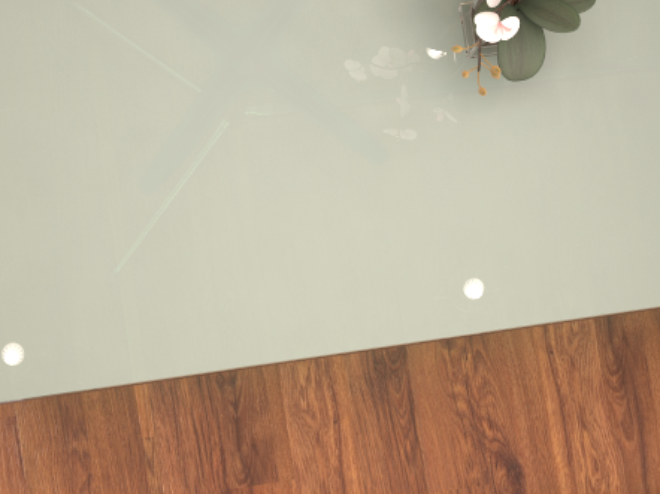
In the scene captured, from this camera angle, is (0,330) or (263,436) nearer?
(0,330)

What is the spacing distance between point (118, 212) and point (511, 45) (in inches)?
24.2

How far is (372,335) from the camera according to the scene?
6.45 feet

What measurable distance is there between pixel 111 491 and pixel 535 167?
101 cm

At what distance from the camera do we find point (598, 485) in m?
2.56

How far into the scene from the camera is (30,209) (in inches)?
75.7

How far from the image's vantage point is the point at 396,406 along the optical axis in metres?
2.52

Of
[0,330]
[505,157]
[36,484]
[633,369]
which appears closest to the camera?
[0,330]

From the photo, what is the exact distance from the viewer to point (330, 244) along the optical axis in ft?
6.48

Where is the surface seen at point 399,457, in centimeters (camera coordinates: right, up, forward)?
(13, -40, 251)

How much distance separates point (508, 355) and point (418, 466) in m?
0.28

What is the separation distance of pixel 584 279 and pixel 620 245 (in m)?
0.08

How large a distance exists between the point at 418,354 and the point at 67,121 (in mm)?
905

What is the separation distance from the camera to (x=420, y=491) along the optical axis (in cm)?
251

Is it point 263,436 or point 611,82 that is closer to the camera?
point 611,82

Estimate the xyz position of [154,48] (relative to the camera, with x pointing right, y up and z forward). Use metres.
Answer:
(-0.26, 0.30, 1.97)

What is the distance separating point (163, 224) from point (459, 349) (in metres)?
0.82

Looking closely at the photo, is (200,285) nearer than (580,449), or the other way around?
(200,285)

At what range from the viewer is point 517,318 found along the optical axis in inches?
78.6

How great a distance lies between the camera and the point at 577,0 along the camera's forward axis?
189 centimetres

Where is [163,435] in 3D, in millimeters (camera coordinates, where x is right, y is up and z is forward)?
(-314, -355, 2459)

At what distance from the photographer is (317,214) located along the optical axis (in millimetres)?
1977

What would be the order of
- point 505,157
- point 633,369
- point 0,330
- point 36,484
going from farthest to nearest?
point 633,369 > point 36,484 > point 505,157 > point 0,330
